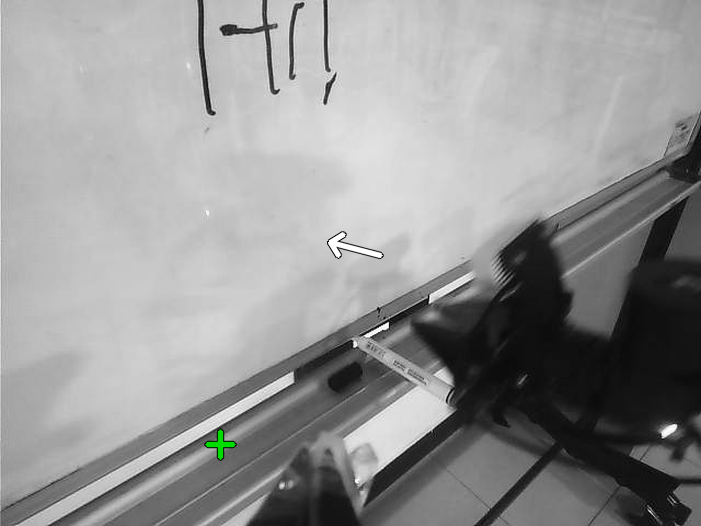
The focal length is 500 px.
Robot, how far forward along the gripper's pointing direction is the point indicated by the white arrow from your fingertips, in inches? 11.8 inches.
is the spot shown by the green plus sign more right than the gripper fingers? Nope.
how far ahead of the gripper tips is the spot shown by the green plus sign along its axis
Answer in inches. 8.7 inches.
